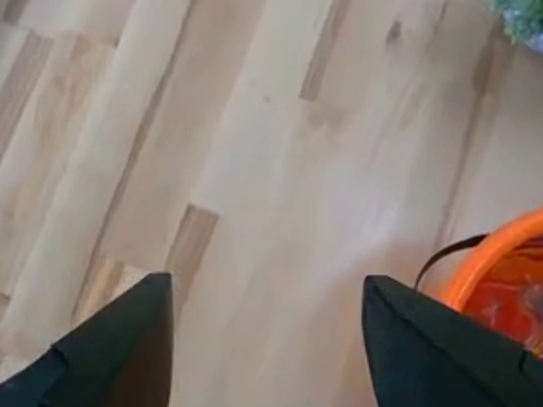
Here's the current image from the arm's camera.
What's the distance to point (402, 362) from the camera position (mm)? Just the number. 91
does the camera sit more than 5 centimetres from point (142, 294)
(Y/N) Y
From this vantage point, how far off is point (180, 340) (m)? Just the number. 0.385
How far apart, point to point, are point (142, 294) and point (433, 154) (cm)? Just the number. 34.8
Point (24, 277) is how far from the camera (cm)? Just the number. 38.4
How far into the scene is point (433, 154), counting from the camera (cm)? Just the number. 41.4
